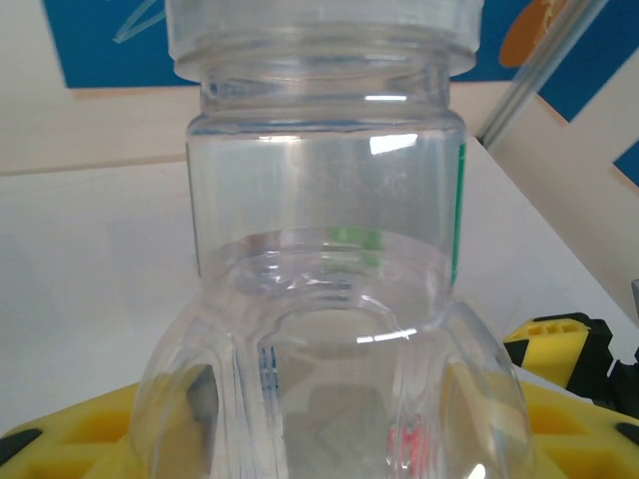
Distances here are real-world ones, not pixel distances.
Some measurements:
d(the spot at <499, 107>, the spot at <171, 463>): 94 cm
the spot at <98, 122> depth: 51 cm
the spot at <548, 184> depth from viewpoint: 82 cm
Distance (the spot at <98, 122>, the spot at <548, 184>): 83 cm
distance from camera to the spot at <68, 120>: 49 cm
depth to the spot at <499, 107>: 85 cm
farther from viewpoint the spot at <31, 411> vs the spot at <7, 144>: the spot at <7, 144>
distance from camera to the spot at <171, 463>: 7 cm
